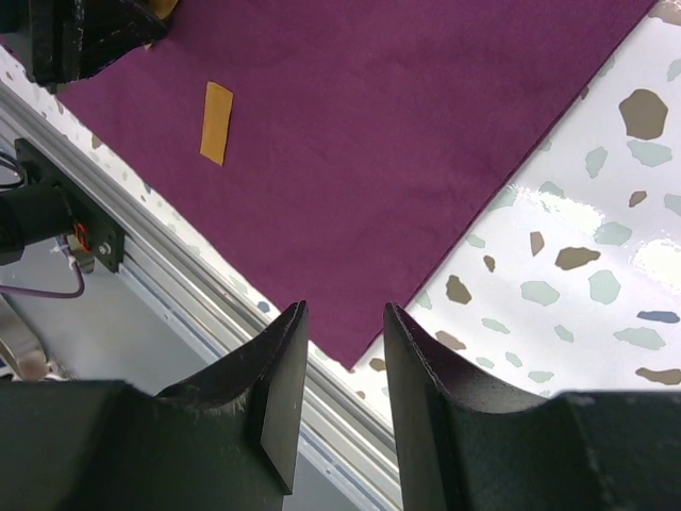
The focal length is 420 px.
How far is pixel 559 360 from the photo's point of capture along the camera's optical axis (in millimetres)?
236

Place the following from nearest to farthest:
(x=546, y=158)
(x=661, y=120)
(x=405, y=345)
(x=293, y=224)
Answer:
(x=405, y=345)
(x=661, y=120)
(x=546, y=158)
(x=293, y=224)

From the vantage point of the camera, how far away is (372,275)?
0.280 metres

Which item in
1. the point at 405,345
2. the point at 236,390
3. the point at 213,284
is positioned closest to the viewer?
the point at 236,390

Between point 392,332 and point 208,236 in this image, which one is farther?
point 208,236

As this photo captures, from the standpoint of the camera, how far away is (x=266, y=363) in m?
0.089

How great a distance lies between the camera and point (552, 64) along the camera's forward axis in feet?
0.586

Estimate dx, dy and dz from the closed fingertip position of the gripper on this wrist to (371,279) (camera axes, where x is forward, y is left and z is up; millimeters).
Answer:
(132, -17, 6)

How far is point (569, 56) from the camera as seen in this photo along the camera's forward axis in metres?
0.174

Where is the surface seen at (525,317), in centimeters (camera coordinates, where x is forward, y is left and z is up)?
(23.7, -10.0, -3.2)

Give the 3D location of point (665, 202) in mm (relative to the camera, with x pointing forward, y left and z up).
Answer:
(180, -138, 26)

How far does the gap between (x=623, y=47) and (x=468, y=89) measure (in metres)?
0.063

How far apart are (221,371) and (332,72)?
20.4 cm

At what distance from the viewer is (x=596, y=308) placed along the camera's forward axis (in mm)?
213

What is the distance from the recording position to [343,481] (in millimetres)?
403

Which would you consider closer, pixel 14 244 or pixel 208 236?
pixel 208 236

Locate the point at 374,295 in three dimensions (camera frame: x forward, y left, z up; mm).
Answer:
(286, -17, -23)

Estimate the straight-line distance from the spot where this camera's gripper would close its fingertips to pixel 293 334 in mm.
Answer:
42

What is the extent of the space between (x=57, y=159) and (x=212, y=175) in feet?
0.894

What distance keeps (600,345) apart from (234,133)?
0.269 m

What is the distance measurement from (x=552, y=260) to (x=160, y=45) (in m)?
0.309

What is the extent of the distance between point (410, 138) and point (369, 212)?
0.053 metres

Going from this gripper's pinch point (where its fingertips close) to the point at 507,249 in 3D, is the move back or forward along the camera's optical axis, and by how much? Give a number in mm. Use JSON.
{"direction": "forward", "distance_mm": 78}

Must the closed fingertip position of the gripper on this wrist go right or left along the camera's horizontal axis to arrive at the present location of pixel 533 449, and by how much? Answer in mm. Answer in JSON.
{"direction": "right", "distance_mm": 18}

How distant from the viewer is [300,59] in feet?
0.814

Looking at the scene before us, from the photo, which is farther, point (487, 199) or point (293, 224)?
point (293, 224)

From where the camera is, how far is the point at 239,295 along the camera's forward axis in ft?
1.257
